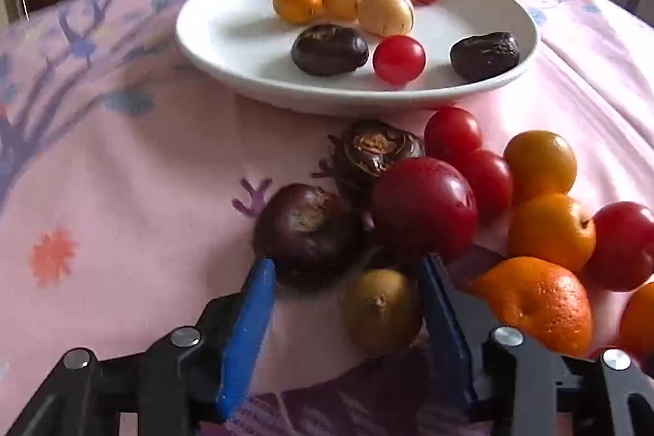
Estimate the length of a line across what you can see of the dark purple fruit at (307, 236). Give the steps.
True size: about 3.8 cm
Endpoints: (269, 200), (344, 271)
Size in pixels = sqrt((344 - 269)^2 + (271 - 200)^2) = 103 px
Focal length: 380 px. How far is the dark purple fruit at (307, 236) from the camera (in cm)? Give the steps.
Depth = focal length * true size / size in pixels = 380 * 3.8 / 103 = 14.0 cm
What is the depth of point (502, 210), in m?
0.14
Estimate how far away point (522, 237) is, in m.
0.13
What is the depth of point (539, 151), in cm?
15.0
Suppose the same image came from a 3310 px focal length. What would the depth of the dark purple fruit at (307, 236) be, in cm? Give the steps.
Depth = focal length * true size / size in pixels = 3310 * 3.8 / 103 = 122.1 cm
